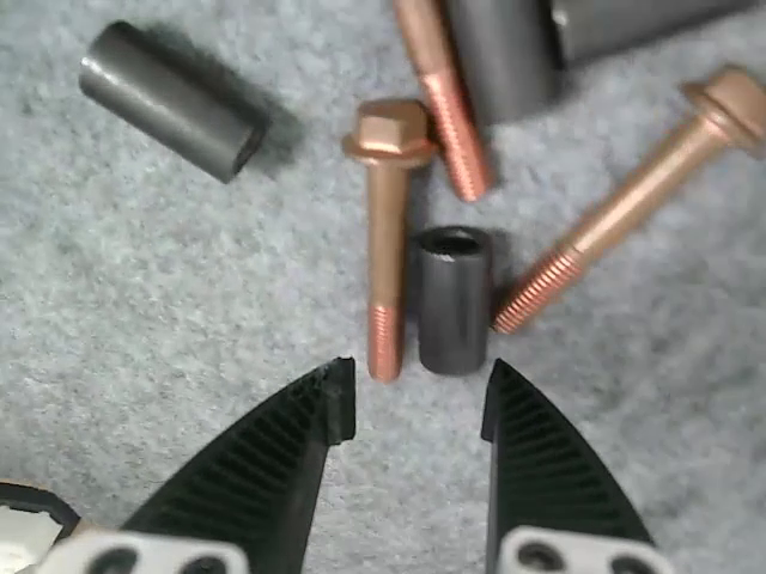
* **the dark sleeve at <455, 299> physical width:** 1.8 centimetres
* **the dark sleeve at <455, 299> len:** 3.9 centimetres
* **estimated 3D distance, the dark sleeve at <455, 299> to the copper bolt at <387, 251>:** 2.0 centimetres
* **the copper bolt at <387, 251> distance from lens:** 12.7 centimetres
